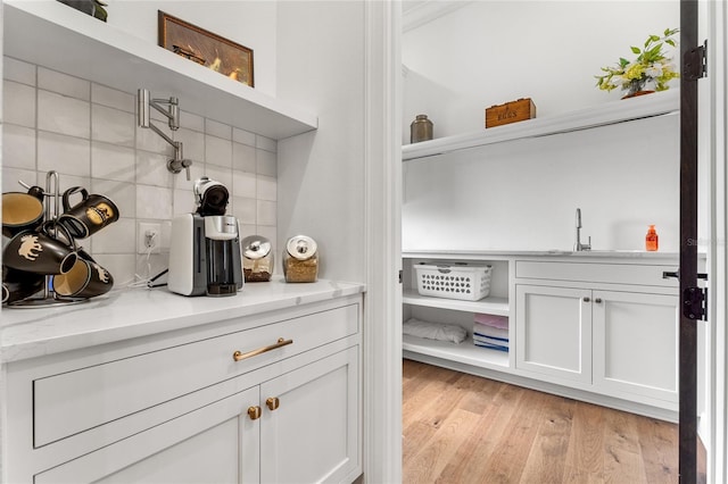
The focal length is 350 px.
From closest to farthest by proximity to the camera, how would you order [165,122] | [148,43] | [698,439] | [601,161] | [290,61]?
[698,439] < [148,43] < [165,122] < [290,61] < [601,161]

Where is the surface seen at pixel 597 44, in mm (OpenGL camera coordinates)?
(1555, 1313, -2342)

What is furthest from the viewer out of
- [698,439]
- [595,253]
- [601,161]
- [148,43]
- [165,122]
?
[601,161]

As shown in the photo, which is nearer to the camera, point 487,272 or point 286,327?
point 286,327

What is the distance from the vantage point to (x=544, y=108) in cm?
252

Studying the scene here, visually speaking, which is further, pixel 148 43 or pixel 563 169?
pixel 563 169

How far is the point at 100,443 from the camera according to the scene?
0.67 metres

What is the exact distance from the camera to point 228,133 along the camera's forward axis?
4.70 ft

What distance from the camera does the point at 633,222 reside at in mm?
2182

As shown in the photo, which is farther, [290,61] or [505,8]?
[505,8]

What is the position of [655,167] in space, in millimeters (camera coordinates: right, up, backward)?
(1749, 447, -2109)

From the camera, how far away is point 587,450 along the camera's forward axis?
1.57 meters

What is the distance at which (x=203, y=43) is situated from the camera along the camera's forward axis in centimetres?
133

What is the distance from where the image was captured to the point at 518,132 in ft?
7.41

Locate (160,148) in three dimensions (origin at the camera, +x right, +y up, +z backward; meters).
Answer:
(-0.71, 0.33, -1.24)

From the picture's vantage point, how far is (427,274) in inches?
106

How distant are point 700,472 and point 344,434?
0.93 metres

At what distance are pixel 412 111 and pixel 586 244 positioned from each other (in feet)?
5.83

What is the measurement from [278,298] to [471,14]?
295cm

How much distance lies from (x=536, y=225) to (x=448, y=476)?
70.2 inches

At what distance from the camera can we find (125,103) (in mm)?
1151

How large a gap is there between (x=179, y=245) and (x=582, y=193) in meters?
2.43

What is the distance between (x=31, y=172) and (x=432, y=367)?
2423 millimetres
